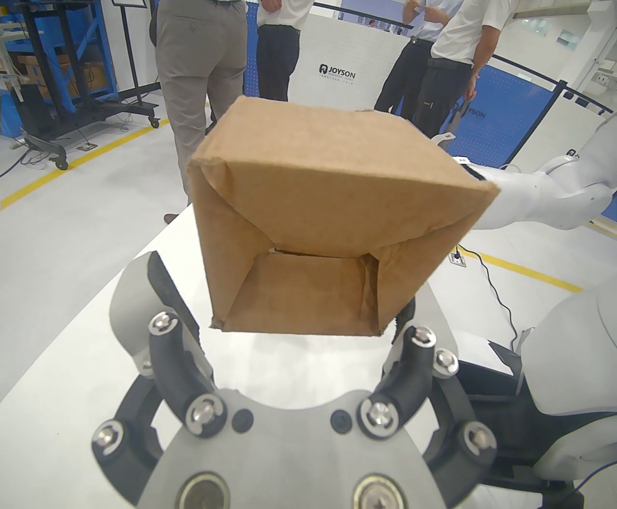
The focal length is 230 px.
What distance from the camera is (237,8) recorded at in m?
0.763

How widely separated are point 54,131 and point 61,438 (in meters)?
2.321

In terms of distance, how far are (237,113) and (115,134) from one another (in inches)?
105.19

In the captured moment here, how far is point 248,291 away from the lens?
0.106 meters

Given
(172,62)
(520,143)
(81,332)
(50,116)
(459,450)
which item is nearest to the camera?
(459,450)

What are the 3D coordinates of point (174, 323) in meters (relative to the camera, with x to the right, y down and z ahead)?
(-0.041, 0.022, 0.077)

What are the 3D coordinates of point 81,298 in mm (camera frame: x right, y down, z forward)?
(-916, 171, 944)

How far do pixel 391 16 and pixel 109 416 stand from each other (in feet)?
11.202

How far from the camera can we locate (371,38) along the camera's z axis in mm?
2151

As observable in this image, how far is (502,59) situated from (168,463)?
11.638 ft

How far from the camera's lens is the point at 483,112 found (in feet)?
7.766

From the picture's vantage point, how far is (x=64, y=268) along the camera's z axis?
1.020m

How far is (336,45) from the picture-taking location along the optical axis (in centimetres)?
226.8

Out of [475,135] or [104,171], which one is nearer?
[104,171]

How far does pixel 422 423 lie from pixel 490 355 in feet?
1.958

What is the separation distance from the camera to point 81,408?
25.9 centimetres

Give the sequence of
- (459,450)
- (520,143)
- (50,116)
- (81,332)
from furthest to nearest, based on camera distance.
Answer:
(520,143), (50,116), (81,332), (459,450)

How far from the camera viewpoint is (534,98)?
2.120 meters

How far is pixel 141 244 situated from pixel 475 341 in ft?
5.058

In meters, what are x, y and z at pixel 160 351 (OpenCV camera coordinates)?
(-0.041, 0.029, 0.070)

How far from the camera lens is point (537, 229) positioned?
2.171 m

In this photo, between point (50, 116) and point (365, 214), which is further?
point (50, 116)

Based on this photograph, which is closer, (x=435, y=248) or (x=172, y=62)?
(x=435, y=248)
